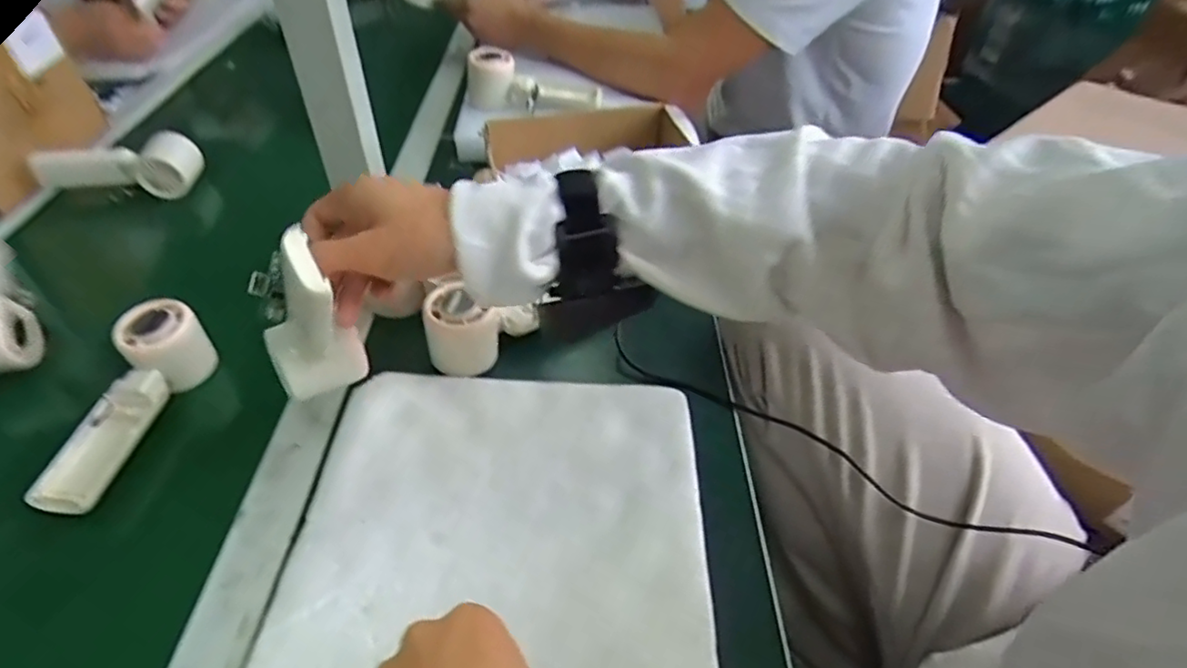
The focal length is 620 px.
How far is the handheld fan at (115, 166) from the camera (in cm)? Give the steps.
Opposite edges: (27, 164), (204, 164)
Real size ≈ 20.2 cm
Apparent size = 204 - 27 = 177 px
Distance from the camera = focal length × real size / apparent size = 620 × 20.2 / 177 = 70.8 cm
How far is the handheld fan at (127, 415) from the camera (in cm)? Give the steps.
Opposite edges: (195, 313), (26, 503)
Real size ≈ 18.5 cm
Apparent size = √((195 - 26)² + (503 - 313)²) = 254 px
Distance from the camera = focal length × real size / apparent size = 620 × 18.5 / 254 = 45.2 cm
